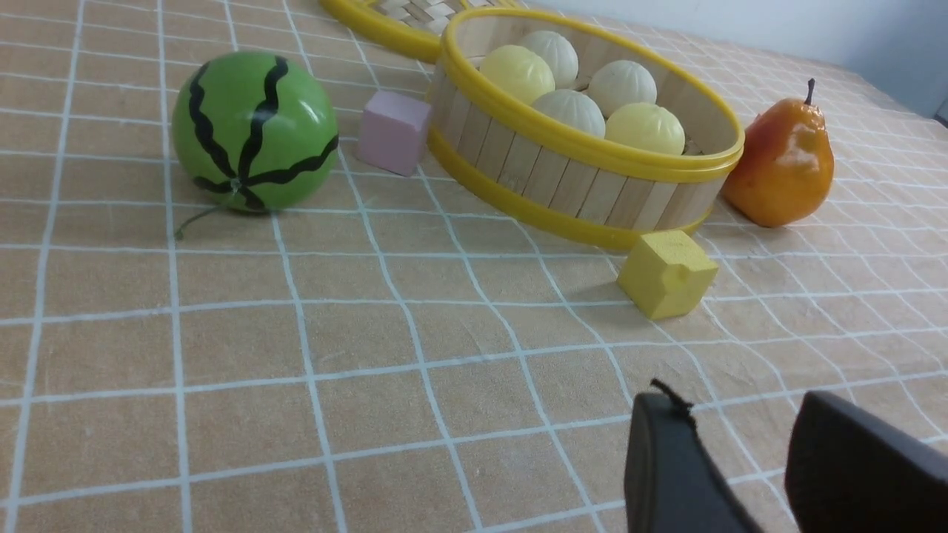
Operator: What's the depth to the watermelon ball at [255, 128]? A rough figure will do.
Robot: Approx. 11 inches
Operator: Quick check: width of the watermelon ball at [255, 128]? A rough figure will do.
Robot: Approx. 3 inches
